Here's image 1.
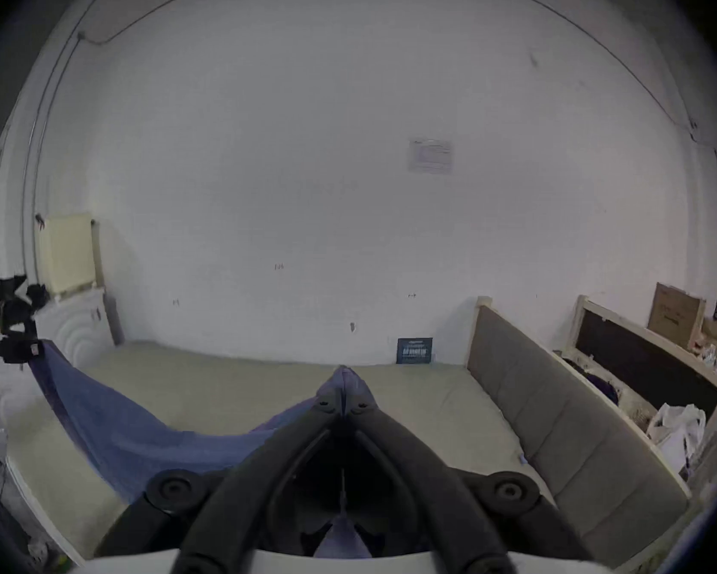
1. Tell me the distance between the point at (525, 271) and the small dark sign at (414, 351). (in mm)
750 millimeters
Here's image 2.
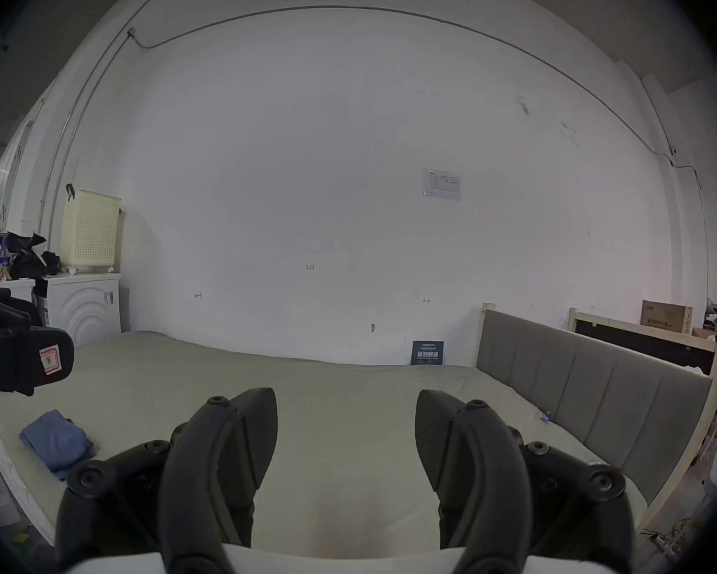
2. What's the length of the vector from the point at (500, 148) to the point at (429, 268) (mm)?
940 millimeters
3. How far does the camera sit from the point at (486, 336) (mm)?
1119 millimeters
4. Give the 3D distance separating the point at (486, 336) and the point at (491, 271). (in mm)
370 millimeters
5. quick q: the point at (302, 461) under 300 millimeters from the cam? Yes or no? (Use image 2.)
No
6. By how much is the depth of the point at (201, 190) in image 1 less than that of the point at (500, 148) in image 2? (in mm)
252 millimeters
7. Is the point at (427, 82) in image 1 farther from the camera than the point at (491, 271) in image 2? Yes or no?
No
